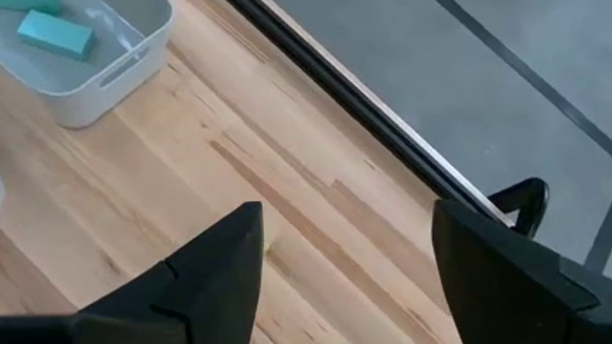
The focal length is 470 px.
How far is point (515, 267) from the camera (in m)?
0.073
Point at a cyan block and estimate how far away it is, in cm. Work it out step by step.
Pixel: (52, 33)
Edges: (22, 24), (88, 46)
Span in pixels = sqrt((88 - 22)^2 + (46 - 24)^2) = 70 px
True span ≈ 6.3 cm
Distance from the camera = focal length * true span / span in pixels = 470 * 6.3 / 70 = 42.3 cm
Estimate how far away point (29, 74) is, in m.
0.431
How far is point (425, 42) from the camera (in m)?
1.816
